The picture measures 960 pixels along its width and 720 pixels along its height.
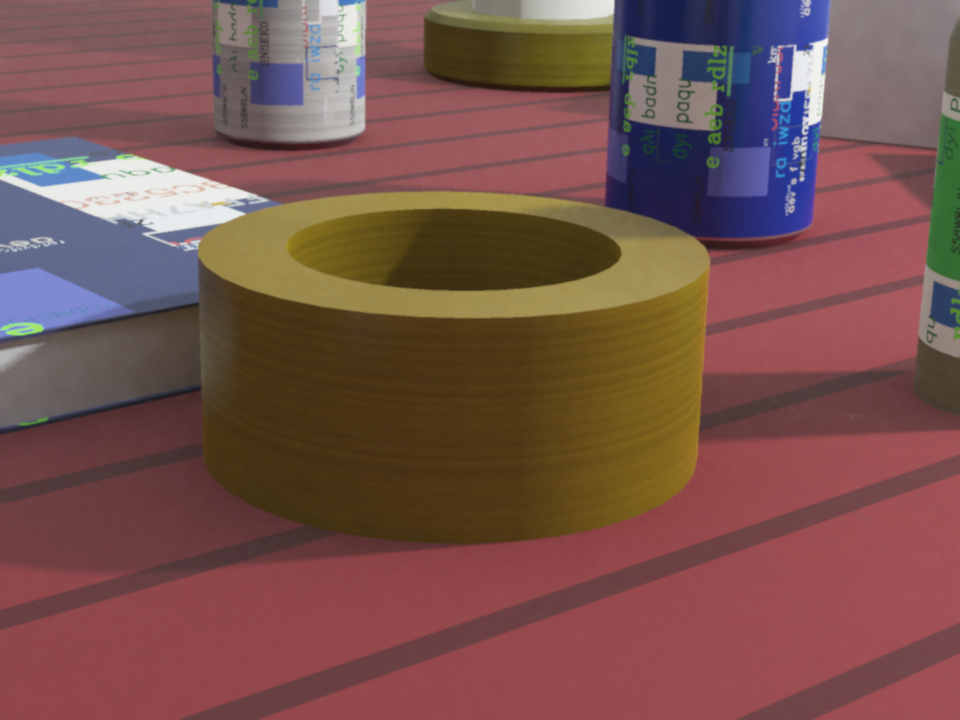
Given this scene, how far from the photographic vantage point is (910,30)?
2.536 feet

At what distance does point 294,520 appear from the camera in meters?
0.365

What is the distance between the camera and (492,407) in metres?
0.348

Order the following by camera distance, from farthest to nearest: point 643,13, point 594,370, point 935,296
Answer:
point 643,13 > point 935,296 > point 594,370

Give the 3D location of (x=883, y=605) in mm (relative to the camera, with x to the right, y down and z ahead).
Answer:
(77, 47, 334)

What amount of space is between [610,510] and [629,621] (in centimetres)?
4.5

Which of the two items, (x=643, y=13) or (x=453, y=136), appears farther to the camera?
(x=453, y=136)

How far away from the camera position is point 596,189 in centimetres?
68.6

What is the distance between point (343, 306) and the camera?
13.69 inches

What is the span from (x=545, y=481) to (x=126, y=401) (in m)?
0.127

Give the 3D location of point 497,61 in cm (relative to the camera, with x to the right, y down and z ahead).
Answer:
(0.9, -15.5, 90.6)

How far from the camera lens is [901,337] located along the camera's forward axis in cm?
50.3

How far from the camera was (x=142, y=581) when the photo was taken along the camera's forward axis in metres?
0.336

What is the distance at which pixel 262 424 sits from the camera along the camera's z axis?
365 mm

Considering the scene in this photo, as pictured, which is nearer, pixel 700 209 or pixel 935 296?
pixel 935 296

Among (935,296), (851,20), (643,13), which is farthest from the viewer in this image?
(851,20)

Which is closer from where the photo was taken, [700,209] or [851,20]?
[700,209]

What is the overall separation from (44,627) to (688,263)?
0.522 feet

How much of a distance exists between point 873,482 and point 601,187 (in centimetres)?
31.3

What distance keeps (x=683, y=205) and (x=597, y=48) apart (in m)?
0.332

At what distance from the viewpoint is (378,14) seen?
1.220 m

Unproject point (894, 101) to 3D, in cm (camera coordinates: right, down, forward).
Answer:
(18.6, -11.6, 78.4)

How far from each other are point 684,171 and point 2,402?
0.264 m
